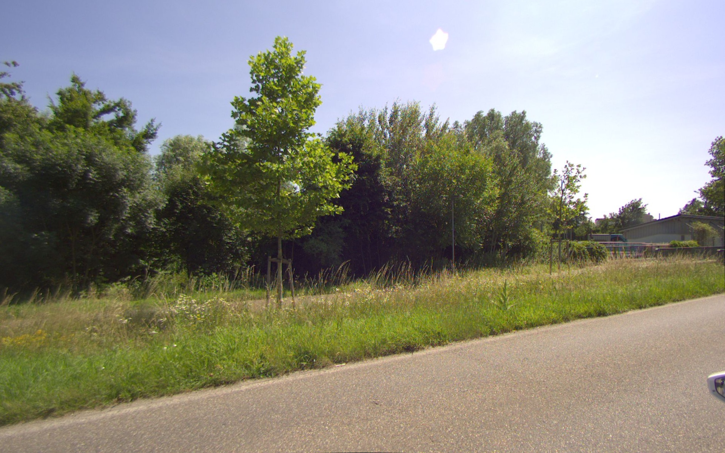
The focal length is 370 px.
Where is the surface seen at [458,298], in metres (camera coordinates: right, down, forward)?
(2.10, 1.49, 8.31)

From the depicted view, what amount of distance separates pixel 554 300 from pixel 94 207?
17755mm

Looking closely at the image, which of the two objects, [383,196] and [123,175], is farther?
[383,196]

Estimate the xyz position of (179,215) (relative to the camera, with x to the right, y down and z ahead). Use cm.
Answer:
(-961, -68, 1919)

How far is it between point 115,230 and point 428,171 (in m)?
15.3

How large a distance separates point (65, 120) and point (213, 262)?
10.1 metres

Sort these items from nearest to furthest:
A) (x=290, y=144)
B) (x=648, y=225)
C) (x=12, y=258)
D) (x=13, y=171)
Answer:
1. (x=290, y=144)
2. (x=13, y=171)
3. (x=12, y=258)
4. (x=648, y=225)

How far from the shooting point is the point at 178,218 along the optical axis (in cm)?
1914

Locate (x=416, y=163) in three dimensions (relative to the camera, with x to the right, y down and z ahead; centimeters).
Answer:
(291, -357, 2097)

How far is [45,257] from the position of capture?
14.6m

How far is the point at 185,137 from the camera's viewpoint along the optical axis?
105 feet

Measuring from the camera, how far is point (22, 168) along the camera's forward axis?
14.0 m

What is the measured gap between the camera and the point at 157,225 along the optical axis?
57.3 feet

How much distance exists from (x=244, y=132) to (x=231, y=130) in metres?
0.33

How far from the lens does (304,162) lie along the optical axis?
944 cm

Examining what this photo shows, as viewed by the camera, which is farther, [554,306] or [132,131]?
[132,131]

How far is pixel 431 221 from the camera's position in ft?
68.4

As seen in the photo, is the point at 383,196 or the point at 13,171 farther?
the point at 383,196

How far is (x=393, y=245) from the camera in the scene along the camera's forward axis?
21.3 m

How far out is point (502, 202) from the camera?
24.6m

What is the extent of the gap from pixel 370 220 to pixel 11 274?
17837 millimetres

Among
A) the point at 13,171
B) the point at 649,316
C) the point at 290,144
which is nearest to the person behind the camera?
the point at 649,316

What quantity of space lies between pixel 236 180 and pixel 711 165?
4174 cm
